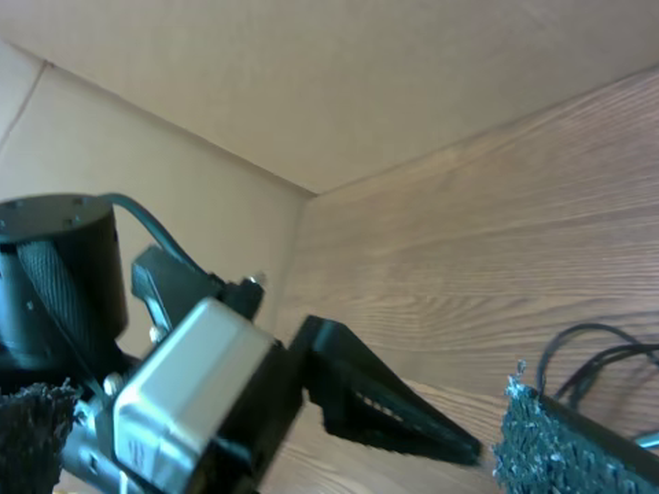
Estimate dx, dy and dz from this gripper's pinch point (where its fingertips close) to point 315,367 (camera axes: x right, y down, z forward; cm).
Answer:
(0.2, 1.8, 10.1)

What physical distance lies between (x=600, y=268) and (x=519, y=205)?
0.458 ft

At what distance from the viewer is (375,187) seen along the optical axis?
0.897 m

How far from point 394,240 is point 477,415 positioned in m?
0.329

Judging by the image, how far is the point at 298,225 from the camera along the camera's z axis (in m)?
1.134

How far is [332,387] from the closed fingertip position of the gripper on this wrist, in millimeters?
106

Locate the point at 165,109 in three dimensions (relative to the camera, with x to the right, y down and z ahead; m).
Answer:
(-0.336, -0.283, 0.884)

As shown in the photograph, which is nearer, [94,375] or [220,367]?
[220,367]

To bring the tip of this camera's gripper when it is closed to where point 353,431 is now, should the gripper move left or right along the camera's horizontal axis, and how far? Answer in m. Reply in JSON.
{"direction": "right", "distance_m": 0.019}

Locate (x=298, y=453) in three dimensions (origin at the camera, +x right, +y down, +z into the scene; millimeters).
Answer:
(-57, 377, 810)

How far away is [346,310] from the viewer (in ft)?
2.737

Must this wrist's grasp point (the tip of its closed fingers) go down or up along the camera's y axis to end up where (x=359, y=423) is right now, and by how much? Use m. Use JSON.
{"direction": "down", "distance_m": 0.046}

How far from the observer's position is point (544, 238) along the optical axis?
21.39 inches

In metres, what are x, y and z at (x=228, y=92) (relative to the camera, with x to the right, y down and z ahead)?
(-0.176, -0.269, 0.762)

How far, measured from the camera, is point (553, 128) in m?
0.585

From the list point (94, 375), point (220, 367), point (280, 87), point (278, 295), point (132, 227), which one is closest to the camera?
point (220, 367)

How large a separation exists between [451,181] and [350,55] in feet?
0.823

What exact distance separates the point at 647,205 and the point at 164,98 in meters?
0.777

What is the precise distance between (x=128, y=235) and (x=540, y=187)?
77.3 centimetres

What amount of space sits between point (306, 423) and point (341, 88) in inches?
23.09

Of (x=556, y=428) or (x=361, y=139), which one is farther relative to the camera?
(x=361, y=139)

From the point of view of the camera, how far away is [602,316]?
1.510ft

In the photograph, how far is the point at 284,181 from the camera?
1.107 meters

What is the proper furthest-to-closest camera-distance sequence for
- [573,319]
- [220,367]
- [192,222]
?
[192,222] > [573,319] > [220,367]

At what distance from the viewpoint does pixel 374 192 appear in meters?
0.894

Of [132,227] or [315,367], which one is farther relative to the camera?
[132,227]

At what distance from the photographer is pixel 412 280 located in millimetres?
712
